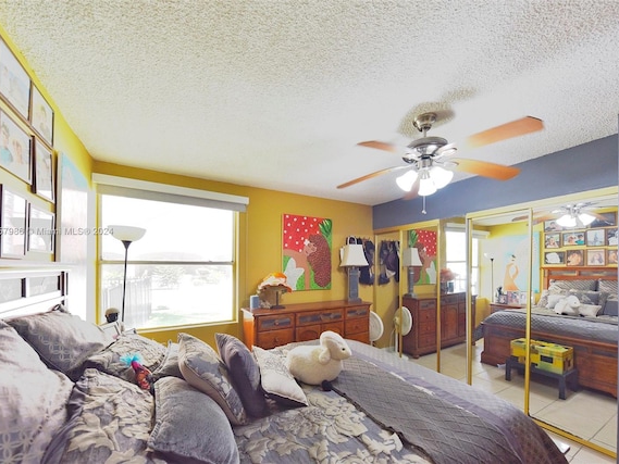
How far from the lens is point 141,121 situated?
2.02 metres

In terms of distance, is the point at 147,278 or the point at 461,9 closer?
the point at 461,9

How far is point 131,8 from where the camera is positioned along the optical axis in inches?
43.8

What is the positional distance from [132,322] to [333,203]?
9.14 feet

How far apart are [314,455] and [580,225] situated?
2678 millimetres

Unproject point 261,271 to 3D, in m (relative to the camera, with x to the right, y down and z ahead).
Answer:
(-0.59, 0.49, 3.64)

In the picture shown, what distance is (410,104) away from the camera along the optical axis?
1.70 metres

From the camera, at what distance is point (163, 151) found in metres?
2.55

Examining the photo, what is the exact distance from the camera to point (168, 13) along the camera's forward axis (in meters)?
1.13

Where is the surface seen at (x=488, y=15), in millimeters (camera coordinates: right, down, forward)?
(695, -835, 1082)

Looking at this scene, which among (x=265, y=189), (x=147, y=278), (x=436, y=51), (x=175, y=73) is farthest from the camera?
(x=265, y=189)

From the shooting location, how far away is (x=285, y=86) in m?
1.57

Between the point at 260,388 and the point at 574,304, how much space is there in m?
2.64

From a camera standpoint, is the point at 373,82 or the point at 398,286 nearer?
the point at 373,82

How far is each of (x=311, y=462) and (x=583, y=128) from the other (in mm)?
2645

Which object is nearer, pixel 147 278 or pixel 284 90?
pixel 284 90

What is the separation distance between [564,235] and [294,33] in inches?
106

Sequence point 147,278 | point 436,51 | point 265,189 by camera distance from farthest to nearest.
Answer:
point 265,189 → point 147,278 → point 436,51

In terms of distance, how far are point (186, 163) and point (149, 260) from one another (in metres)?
1.10

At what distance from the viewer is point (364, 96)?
1.63m

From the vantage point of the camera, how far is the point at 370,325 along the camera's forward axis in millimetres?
3790

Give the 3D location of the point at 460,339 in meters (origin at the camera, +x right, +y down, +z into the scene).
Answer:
(1.74, 1.23, 3.23)

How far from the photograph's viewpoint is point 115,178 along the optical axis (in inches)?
109
